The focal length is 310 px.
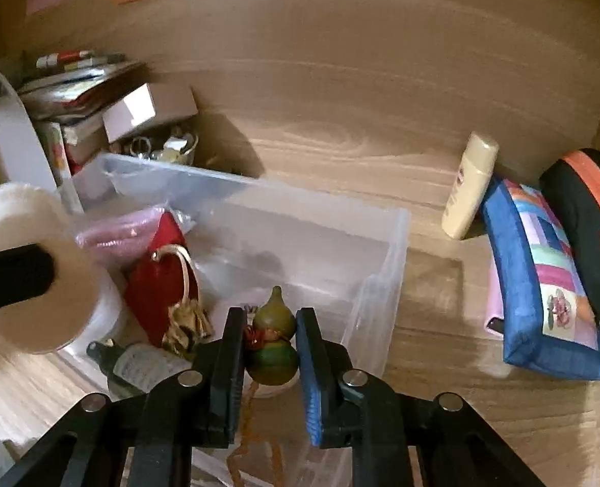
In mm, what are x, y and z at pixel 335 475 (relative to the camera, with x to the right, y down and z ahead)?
(13, 73, 80)

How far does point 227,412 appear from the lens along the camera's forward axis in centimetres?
6.8

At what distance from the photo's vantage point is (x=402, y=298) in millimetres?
230

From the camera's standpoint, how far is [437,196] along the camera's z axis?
305 millimetres

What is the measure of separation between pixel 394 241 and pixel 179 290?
0.406 ft

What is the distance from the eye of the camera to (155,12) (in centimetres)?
23.3

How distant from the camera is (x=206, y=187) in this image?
214mm

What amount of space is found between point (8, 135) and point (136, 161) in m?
0.193

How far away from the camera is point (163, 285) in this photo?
0.173 metres

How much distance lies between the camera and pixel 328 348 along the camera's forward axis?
9.8 cm

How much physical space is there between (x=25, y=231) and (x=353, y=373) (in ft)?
0.393

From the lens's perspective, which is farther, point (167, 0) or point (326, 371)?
point (167, 0)

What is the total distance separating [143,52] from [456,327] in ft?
1.302

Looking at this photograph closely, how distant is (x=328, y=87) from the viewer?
10.40 inches

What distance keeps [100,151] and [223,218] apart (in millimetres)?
175

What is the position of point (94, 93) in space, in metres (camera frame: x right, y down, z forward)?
(-0.192, -0.145, 0.228)

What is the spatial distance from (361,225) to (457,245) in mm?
140

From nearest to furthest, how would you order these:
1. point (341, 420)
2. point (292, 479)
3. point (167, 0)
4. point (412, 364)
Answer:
point (341, 420)
point (292, 479)
point (412, 364)
point (167, 0)

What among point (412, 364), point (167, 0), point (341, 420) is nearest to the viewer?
point (341, 420)

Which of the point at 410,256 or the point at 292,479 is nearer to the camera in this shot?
the point at 292,479

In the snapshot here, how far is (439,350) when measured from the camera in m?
0.197

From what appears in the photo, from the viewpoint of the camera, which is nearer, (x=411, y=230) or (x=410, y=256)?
(x=410, y=256)

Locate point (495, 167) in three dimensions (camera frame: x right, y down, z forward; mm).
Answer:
(196, -74, 263)
